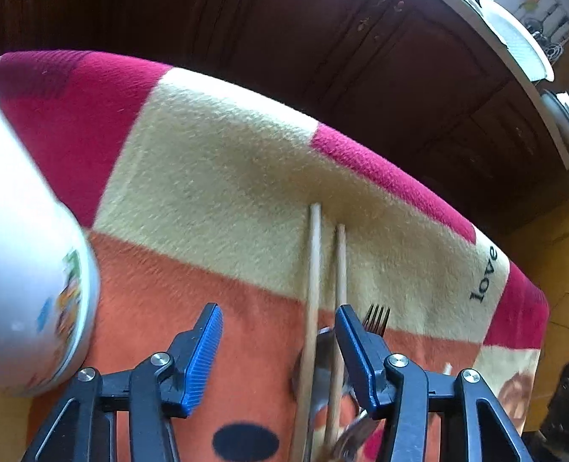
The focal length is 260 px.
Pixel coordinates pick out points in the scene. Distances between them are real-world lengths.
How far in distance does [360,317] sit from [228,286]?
8.4 centimetres

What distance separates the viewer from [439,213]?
0.544 ft

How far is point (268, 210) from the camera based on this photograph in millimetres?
142

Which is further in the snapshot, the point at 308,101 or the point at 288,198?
the point at 308,101

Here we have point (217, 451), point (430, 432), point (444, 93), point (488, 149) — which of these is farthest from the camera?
point (488, 149)

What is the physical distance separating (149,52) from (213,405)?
1.037m

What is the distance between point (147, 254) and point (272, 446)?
12.8cm

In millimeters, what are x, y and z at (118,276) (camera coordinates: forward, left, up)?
(117, 88, -23)

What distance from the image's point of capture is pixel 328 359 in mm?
131

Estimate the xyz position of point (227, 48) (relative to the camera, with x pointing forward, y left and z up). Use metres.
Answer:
(0.667, 0.174, 0.583)

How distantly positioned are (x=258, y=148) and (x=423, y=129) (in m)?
0.834

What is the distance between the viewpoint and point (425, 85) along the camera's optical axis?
616mm

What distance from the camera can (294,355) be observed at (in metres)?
0.137

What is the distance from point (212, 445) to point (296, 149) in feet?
0.550

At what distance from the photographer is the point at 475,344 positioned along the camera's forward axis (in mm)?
190

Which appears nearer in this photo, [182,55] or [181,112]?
[181,112]

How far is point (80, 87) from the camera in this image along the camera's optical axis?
10.5cm

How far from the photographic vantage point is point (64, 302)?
0.225 ft

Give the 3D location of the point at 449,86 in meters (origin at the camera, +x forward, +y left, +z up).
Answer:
(0.583, -0.497, 0.447)

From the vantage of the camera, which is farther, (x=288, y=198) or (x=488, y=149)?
(x=488, y=149)

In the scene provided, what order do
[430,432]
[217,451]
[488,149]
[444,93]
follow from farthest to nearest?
[488,149], [444,93], [430,432], [217,451]

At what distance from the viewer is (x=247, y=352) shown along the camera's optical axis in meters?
0.129

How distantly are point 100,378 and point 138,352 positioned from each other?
0.049 m
